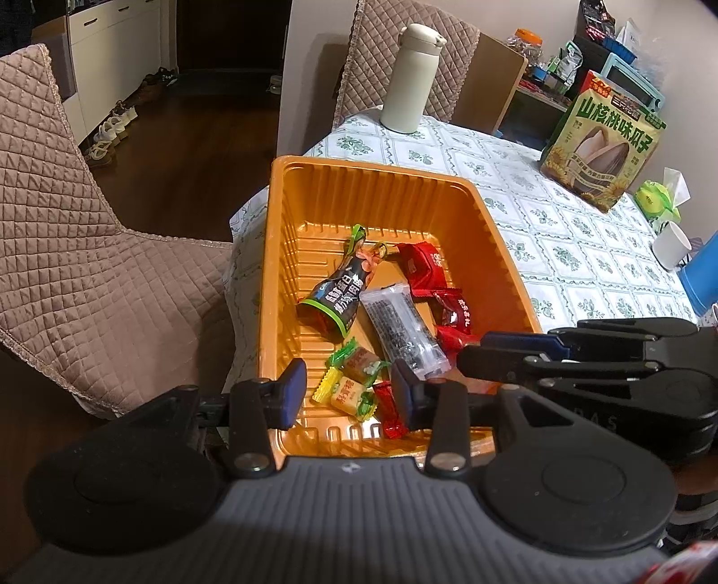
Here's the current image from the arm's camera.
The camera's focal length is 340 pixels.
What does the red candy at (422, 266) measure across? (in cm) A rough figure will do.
4 cm.
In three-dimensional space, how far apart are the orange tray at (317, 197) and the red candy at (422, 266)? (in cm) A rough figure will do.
12 cm.
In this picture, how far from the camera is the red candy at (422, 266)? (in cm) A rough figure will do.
31 cm.
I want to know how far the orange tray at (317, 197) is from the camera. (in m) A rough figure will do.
0.32 m.
